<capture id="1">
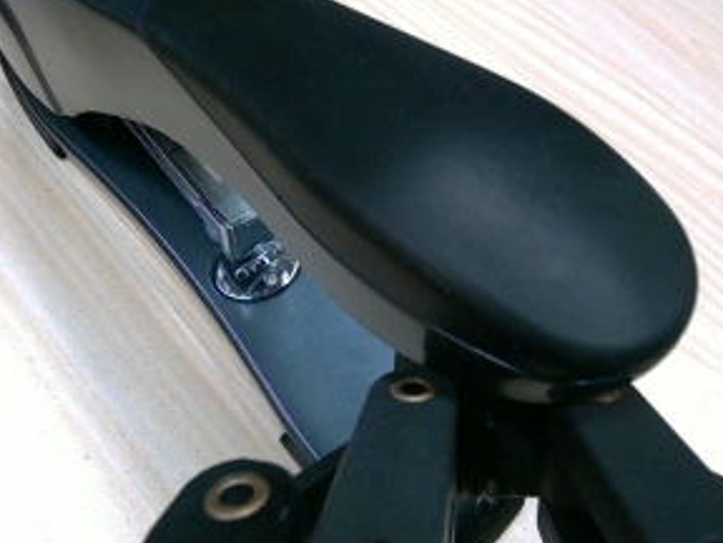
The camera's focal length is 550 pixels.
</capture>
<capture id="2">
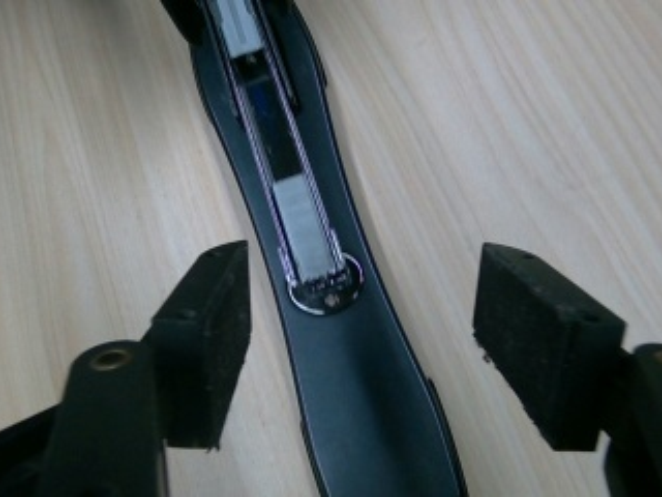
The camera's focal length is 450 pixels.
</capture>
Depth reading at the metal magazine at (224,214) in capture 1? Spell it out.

six inches

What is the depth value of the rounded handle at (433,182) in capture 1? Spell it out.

three inches

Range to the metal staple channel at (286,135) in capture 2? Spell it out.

six inches

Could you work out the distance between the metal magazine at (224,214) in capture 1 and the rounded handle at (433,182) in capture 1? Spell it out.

four inches

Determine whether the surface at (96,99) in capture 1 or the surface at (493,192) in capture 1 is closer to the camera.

the surface at (493,192) in capture 1

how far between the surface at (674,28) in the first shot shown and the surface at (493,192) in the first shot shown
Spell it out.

eleven inches

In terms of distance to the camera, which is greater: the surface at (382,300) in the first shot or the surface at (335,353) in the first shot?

the surface at (335,353) in the first shot

